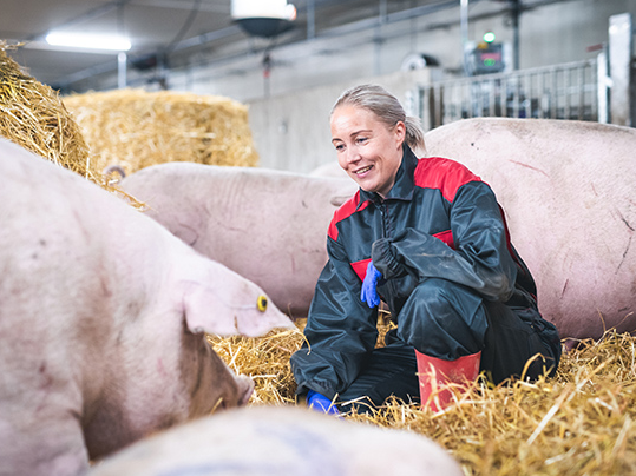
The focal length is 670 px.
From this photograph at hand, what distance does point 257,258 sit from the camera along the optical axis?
11.3 feet

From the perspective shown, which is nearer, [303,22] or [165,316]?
[165,316]

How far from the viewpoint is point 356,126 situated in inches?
84.2

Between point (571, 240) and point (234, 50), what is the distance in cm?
1290

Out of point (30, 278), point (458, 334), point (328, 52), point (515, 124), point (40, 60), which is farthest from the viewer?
point (40, 60)

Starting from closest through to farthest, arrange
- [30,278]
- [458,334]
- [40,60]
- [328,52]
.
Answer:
[30,278], [458,334], [328,52], [40,60]

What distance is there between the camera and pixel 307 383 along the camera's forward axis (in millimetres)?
2093

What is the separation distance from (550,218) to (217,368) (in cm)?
176

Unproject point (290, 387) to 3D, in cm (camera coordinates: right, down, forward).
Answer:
(-9, 52, 234)

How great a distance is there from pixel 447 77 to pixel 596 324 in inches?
283

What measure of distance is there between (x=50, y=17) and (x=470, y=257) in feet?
40.5

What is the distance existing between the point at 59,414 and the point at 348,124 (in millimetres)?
1291

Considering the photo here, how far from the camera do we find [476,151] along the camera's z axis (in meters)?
2.99

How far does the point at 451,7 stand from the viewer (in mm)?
9781

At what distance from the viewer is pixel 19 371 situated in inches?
45.2

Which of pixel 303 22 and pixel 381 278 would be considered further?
pixel 303 22

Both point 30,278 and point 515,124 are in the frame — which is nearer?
point 30,278

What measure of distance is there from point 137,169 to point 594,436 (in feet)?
15.1

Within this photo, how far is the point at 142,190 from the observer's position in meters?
3.64

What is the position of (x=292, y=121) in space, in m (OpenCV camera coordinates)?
(-0.41, -1.83, 10.62)

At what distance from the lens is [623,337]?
2582 millimetres

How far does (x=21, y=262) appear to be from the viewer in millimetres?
1174

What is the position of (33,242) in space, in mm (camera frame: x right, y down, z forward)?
(-504, 7, 1195)
